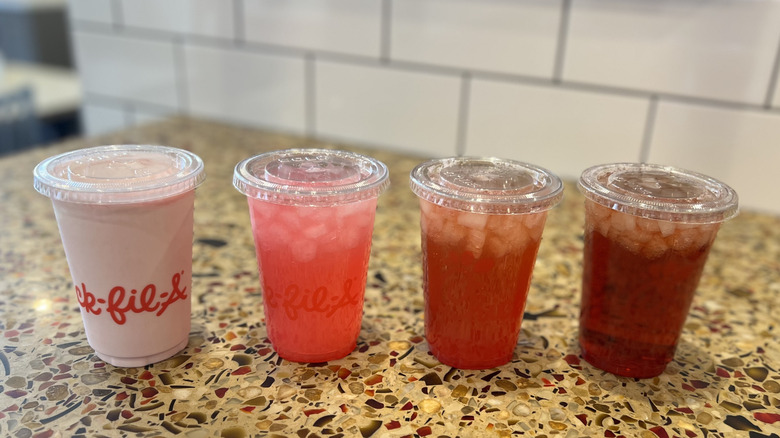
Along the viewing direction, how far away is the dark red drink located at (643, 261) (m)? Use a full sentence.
The range from the camera to the dark red drink located at (643, 261) is 0.483 m.
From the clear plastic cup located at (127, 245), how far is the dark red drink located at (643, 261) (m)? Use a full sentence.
As the crow flies, the clear plastic cup located at (127, 245) to the dark red drink located at (643, 261) is 0.294 m.
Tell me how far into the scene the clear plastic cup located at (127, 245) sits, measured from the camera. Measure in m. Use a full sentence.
The camera sees the clear plastic cup located at (127, 245) at a depth of 0.476 m.
